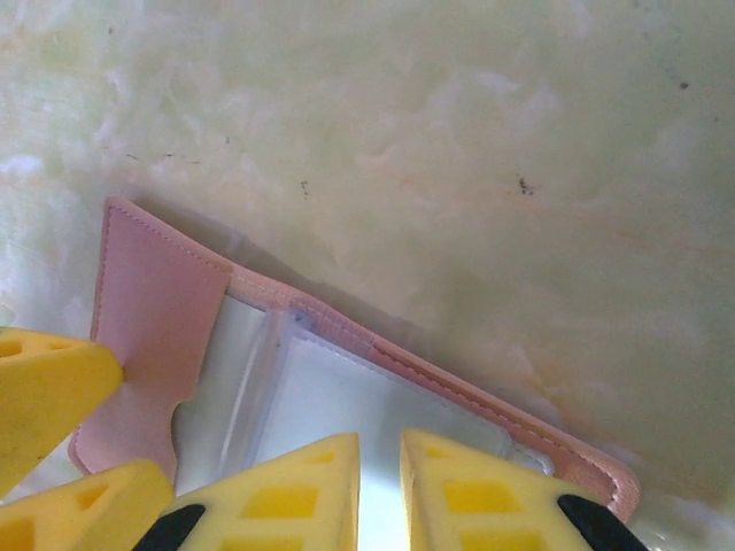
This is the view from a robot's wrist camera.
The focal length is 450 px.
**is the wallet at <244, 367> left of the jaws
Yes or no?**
Yes

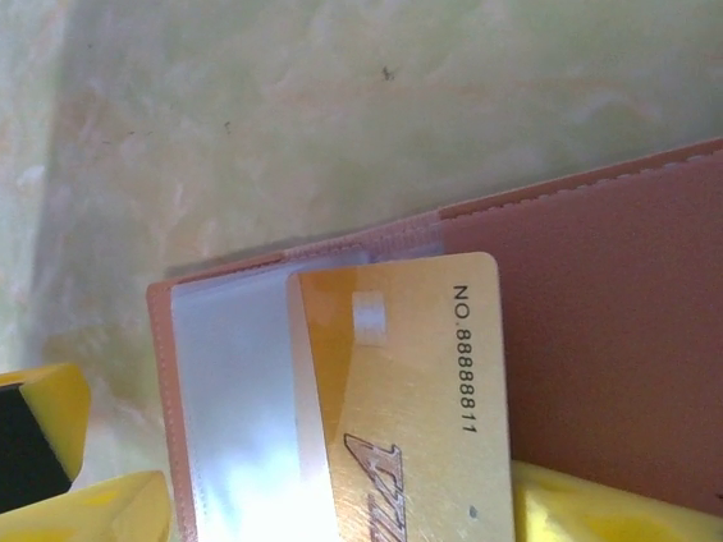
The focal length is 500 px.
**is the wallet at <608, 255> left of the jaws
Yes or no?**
No

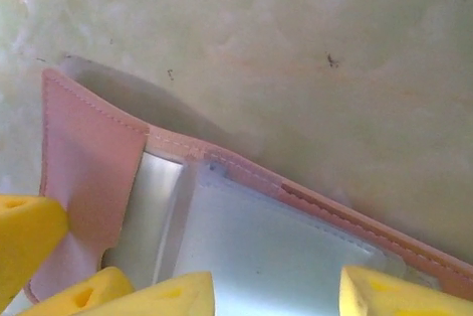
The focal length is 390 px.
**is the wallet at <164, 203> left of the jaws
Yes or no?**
Yes

